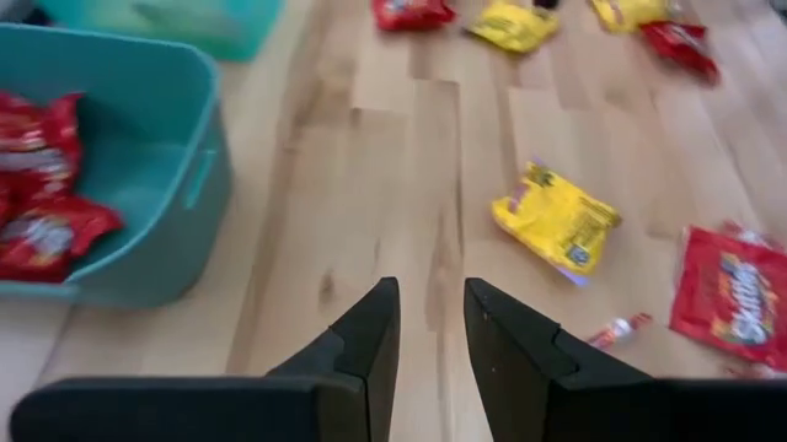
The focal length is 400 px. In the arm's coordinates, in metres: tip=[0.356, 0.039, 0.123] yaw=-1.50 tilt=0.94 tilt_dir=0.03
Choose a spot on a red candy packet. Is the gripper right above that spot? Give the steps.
Red candy packet: pixel (728, 307)
Spot straight below the gripper: (403, 390)
Offset right in the picture ≈ 0.201 m
Offset up in the picture ≈ 0.047 m
Picture right, in the arm's axes = (cos(yaw), sin(yaw)) = (cos(-1.50), sin(-1.50)) = (0.071, -0.997)
Picture up, in the arm's axes = (-sin(yaw), cos(yaw)) = (0.997, 0.071)
Move = offset right × picture right + offset up × picture up = 0.201 × (0.071, -0.997) + 0.047 × (0.997, 0.071) = (0.061, -0.197) m
Target = tip + move = (0.356, 0.039) + (0.061, -0.197) = (0.417, -0.158) m
Length of the move = √(0.061² + (-0.197)²) = 0.206 m
Lined up (within 0.02 m)? 0.206 ≥ 0.02, so no
